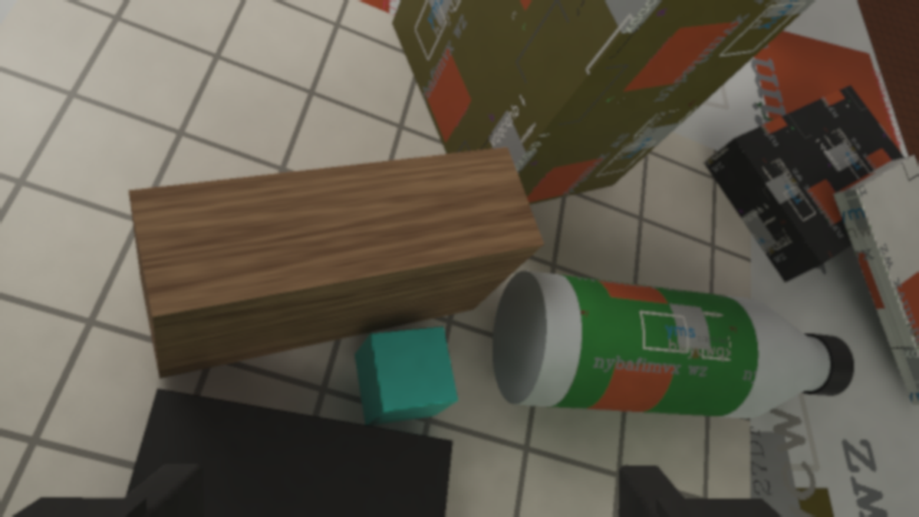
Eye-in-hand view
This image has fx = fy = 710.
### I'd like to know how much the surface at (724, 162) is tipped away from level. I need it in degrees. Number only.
90

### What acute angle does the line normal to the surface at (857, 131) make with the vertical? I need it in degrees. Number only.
0

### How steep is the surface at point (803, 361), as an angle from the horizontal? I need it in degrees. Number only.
29

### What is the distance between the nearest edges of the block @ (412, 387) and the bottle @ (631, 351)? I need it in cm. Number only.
3

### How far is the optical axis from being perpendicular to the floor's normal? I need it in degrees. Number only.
59

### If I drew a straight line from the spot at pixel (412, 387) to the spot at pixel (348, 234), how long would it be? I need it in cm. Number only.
7

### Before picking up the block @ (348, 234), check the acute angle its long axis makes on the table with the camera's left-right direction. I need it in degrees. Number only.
19

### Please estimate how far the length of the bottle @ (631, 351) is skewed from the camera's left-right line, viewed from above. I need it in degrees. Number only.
1

